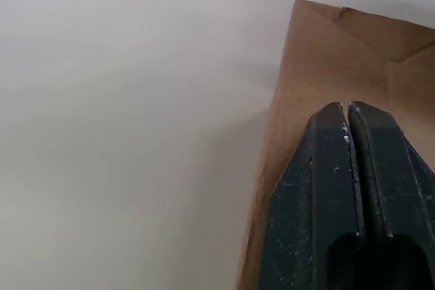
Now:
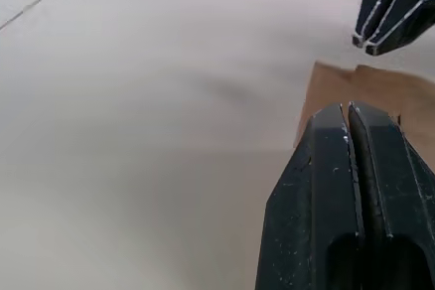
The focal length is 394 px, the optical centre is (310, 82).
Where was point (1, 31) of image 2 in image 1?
out of view
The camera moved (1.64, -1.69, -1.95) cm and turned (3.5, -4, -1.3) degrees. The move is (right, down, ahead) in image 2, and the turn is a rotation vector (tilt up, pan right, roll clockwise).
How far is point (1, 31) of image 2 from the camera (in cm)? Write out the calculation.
Same point in image 1: out of view, so can't triangulate
Depth by eye: about 22.9 cm
